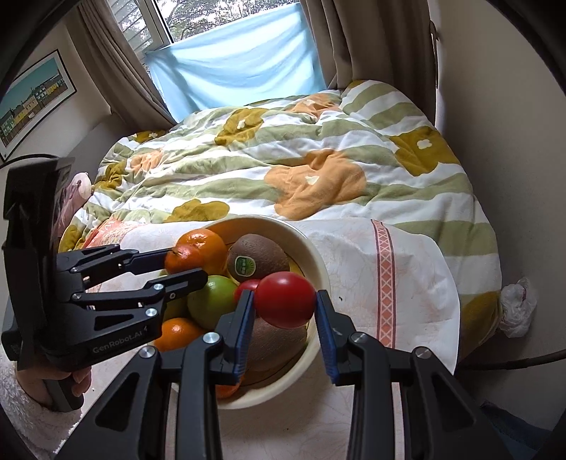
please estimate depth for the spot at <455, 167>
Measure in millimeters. 397 millimeters
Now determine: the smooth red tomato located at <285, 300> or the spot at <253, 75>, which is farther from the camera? The spot at <253, 75>
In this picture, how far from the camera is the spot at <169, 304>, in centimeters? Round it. 18 centimeters
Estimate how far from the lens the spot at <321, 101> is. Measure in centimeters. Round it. 82 centimeters
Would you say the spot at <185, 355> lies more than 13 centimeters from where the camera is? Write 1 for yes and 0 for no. 0
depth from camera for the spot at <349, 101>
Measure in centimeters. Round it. 77 centimeters
